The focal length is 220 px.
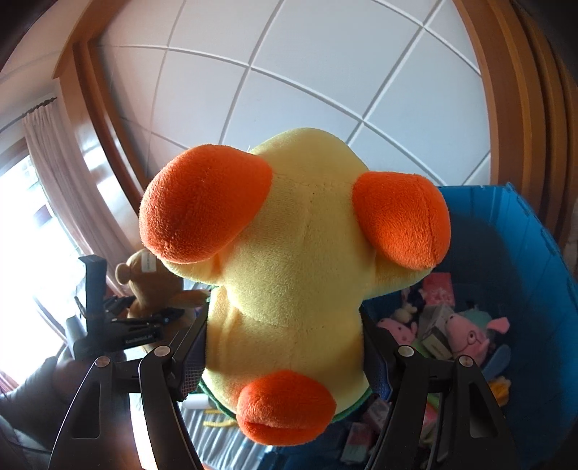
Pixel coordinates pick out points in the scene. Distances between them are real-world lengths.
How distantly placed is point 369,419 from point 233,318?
38.3 cm

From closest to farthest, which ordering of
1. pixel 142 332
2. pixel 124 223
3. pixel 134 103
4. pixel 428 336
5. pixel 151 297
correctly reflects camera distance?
pixel 142 332 < pixel 151 297 < pixel 428 336 < pixel 134 103 < pixel 124 223

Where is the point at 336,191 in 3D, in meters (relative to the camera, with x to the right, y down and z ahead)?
(0.020, -0.021, 0.084)

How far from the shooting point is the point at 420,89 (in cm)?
36.9

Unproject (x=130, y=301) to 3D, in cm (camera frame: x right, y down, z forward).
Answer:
(-23.2, 8.3, 26.7)

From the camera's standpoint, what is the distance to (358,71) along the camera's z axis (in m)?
0.442

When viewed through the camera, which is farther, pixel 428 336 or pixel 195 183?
pixel 428 336

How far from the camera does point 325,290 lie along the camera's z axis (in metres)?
0.082

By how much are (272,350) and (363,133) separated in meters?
0.648

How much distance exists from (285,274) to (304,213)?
23 millimetres

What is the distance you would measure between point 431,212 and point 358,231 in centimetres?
3.0

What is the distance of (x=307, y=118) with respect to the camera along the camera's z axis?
653 millimetres

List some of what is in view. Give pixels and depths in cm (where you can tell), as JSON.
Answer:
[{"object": "blue plastic container", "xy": [535, 253]}, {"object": "pink packet", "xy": [439, 289]}, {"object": "yellow plush duck", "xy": [300, 260], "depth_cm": 8.1}]

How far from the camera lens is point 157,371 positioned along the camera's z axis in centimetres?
6.1

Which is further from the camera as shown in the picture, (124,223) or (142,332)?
(124,223)

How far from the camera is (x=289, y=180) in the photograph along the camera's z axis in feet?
0.272

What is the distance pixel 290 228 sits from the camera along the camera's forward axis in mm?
81

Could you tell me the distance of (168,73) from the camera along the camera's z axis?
22.71 inches
